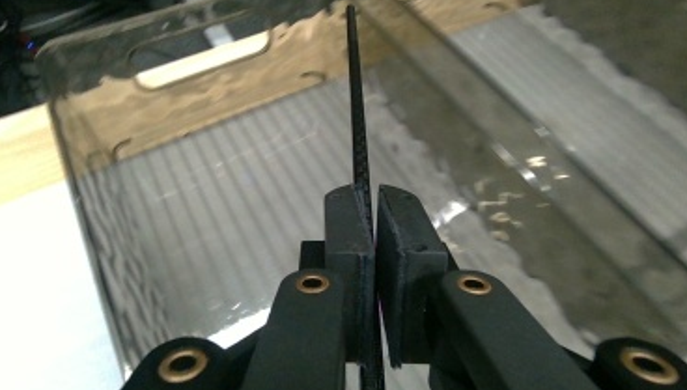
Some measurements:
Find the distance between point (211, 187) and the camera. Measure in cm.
23.4 cm

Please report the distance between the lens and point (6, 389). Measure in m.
0.178 m

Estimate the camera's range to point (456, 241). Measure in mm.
219 mm

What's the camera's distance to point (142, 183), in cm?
23.3 cm

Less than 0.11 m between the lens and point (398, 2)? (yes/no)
no

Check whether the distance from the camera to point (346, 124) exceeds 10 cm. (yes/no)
yes

